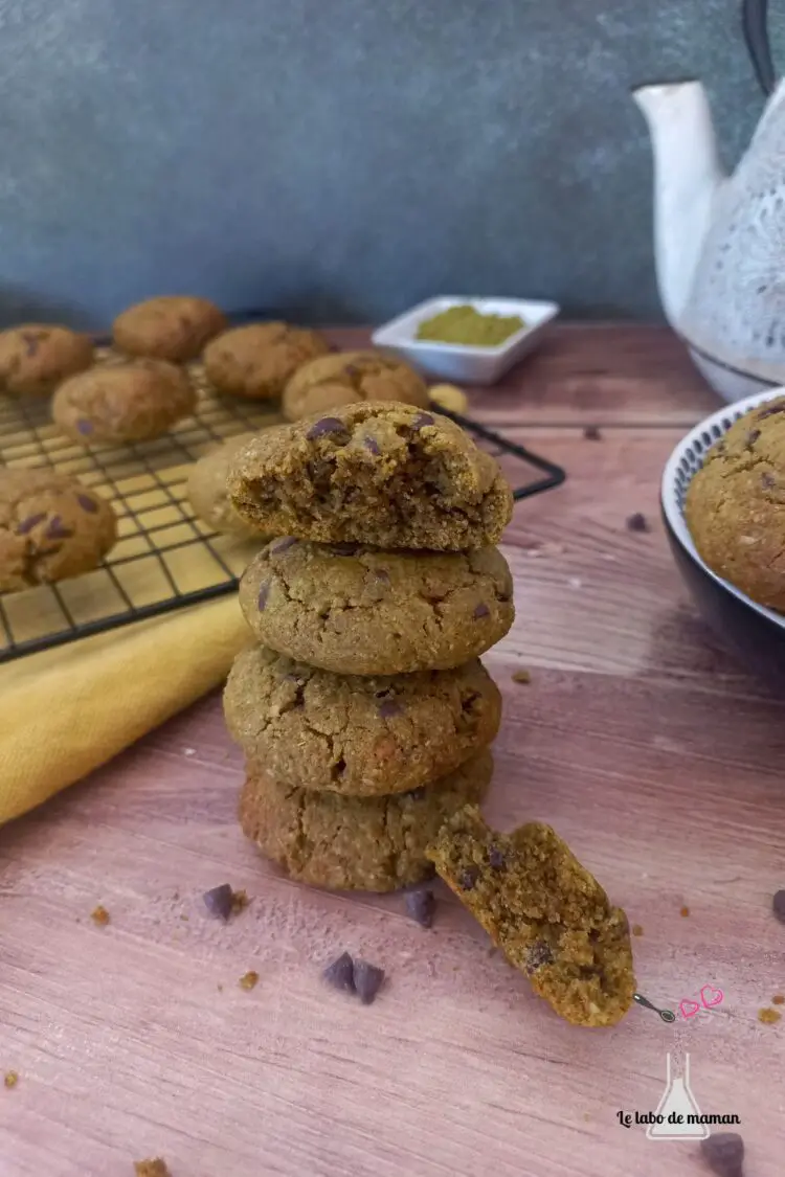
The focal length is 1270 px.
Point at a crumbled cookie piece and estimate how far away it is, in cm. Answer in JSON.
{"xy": [541, 914], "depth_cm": 29.7}
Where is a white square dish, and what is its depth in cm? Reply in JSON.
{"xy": [456, 354], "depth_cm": 56.5}
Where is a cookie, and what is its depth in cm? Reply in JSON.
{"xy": [374, 481], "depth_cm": 27.3}
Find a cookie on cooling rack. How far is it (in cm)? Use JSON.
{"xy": [122, 402], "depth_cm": 49.9}
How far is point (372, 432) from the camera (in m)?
0.271
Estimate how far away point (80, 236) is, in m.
0.667
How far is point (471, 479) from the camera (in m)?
0.273
